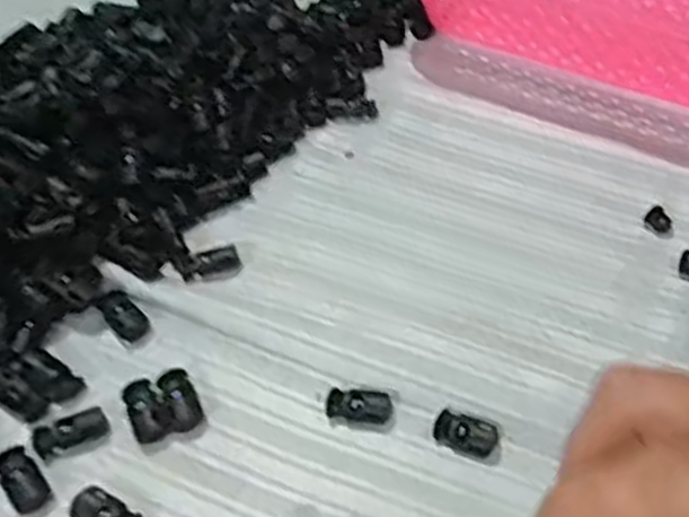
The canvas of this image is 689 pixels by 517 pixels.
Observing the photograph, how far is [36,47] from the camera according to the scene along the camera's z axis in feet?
1.66

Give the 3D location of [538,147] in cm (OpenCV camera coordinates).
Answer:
(10.6, -6.1, 45.9)

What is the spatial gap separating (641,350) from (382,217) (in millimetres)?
149

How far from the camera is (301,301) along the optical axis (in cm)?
42.0

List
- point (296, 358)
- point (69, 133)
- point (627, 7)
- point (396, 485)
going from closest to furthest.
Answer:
point (396, 485) → point (296, 358) → point (69, 133) → point (627, 7)

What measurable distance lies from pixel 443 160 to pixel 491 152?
0.087ft

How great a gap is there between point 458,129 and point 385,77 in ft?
0.20

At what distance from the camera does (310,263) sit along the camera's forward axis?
0.43 metres

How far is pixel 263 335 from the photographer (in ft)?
1.36

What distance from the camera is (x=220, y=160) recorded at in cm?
46.4

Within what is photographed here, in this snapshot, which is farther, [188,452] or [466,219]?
[466,219]

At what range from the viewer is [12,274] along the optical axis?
16.73 inches

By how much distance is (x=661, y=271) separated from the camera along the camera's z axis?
39.5cm

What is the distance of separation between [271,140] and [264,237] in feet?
0.20

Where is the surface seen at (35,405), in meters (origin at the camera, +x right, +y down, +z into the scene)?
(-0.122, 0.058, 0.405)

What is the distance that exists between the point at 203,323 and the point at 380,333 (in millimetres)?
81

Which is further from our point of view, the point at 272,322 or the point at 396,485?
the point at 272,322

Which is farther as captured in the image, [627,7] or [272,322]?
[627,7]

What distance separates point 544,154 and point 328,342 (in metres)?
0.15

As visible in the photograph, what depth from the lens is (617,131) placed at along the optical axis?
1.495 feet

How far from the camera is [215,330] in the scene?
1.378ft

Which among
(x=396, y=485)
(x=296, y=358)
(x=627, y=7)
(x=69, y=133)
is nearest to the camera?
(x=396, y=485)

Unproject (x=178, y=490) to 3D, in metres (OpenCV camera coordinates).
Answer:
(-0.061, 0.090, 0.380)
